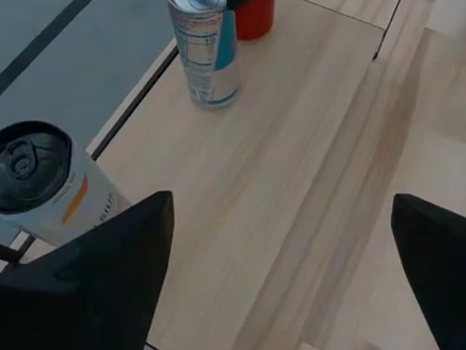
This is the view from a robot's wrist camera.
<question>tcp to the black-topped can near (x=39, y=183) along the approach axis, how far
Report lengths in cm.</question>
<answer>It's 8.7cm.</answer>
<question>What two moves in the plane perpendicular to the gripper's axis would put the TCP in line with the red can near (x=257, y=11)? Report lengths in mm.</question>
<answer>Go 12mm left and 49mm up.</answer>
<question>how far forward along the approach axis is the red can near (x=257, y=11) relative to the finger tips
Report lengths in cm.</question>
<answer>I'd say 34.0cm.</answer>
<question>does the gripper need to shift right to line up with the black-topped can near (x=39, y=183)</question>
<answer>No</answer>
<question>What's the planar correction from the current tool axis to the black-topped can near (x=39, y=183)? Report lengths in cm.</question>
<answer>Move the gripper 12.4cm left and 3.2cm down.</answer>
